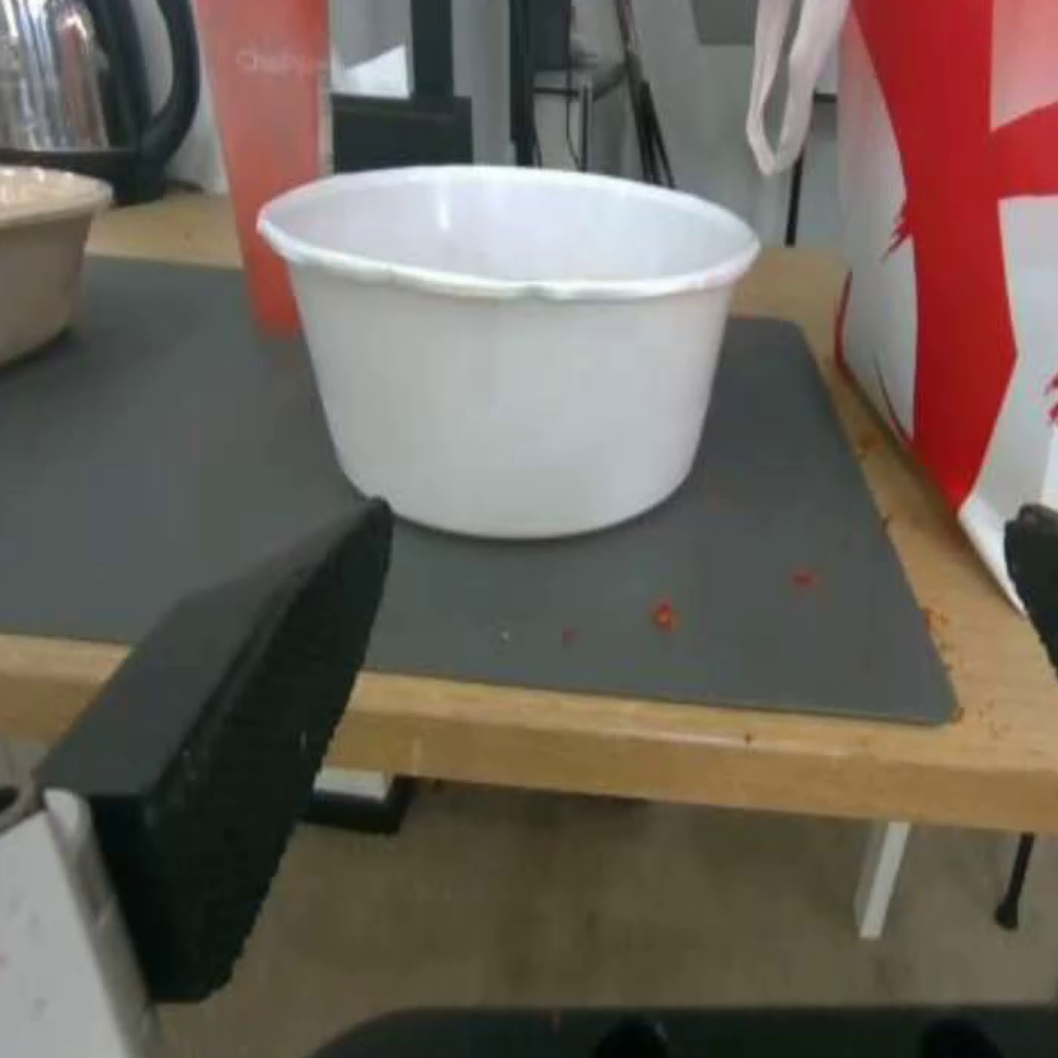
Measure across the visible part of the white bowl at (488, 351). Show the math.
True span ≈ 17.8 cm
Edge pixels: (308, 338), (713, 368)
Span in the image = √((713 - 308)² + (368 - 338)²) = 406 px
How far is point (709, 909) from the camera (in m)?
1.240
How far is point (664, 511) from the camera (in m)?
0.362
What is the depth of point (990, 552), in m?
0.331
